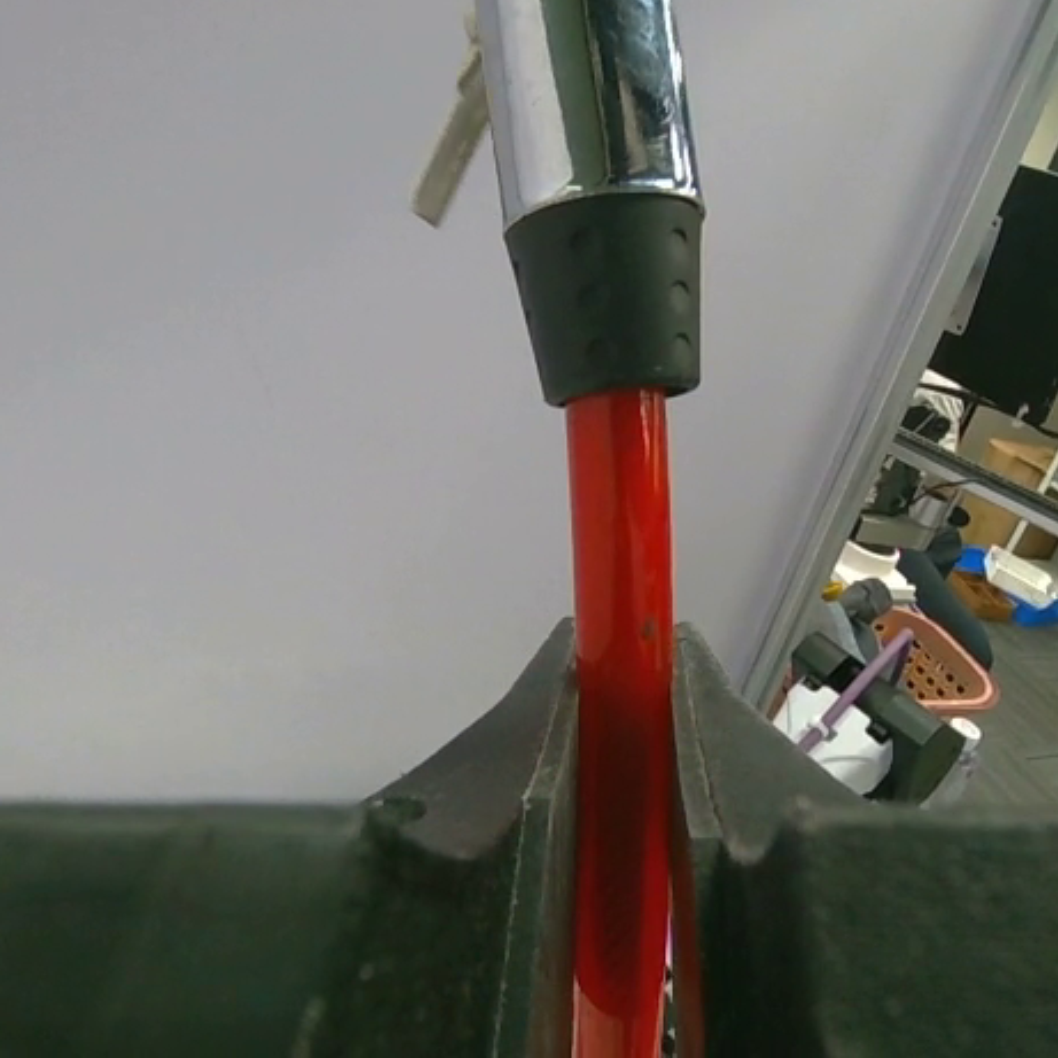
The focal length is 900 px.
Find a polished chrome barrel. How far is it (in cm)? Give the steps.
Pixel: (577, 30)
Edges: (489, 92), (680, 66)
Apparent size = sqrt((680 - 489)^2 + (92 - 66)^2) = 193 px
Actual size ≈ 2.2 cm
Depth = focal length * actual size / apparent size = 900 * 2.2 / 193 = 10.3 cm
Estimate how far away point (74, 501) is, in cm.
56.4
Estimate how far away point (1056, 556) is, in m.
3.915
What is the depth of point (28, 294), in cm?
49.4
